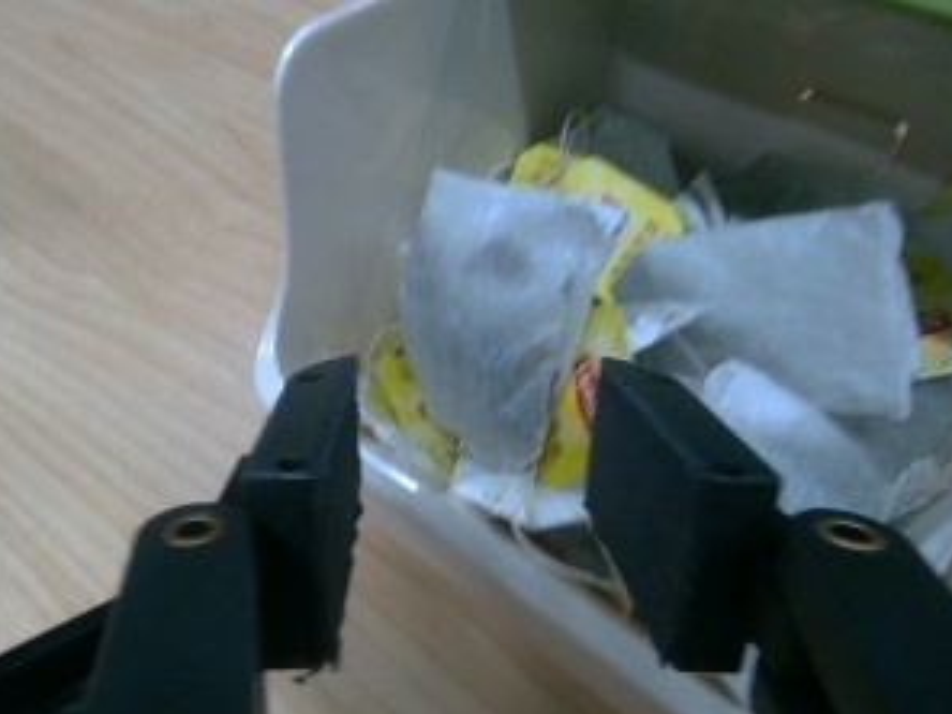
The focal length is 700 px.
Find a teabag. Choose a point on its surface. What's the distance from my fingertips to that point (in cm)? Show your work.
Where the fingertips would meet: pixel (462, 426), depth ≈ 11.2 cm
Teabag: pixel (509, 249), depth ≈ 12.2 cm
Ahead = object depth − fingertip depth = 12.2 − 11.2 = 1.0 cm
Right of the fingertips ≈ 0.9 cm
Down from the fingertips ≈ -3.0 cm
Distance = √(ahead² + right² + down²) = √(1.0² + 0.9² + (-3.0)²) = 3.3 cm
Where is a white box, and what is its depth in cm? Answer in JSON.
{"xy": [426, 85], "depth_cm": 13.9}
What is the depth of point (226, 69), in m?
0.33
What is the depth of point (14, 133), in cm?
29.4
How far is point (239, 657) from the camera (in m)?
0.05
